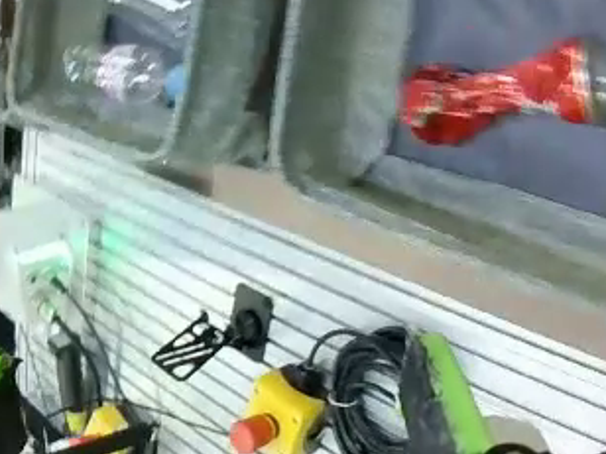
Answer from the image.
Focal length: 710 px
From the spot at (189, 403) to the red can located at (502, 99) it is 654 mm.
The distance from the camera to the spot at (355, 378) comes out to 715 mm.
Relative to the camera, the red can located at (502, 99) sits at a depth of 397 mm.
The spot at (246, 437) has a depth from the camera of 713 mm.
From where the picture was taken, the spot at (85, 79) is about 696 mm away.
